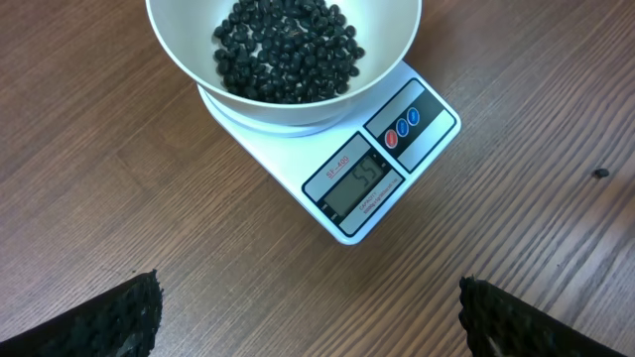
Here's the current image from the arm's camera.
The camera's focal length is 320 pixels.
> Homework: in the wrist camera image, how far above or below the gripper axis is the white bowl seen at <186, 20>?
Up: 7.4 centimeters
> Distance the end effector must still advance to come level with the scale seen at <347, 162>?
16.6 centimeters
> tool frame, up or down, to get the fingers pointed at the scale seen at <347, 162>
Down
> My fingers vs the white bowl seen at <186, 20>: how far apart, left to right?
Left: 8.9 centimeters
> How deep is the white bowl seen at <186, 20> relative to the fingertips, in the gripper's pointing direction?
16.9 centimeters
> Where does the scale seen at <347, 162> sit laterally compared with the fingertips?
Right: 2.4 centimeters
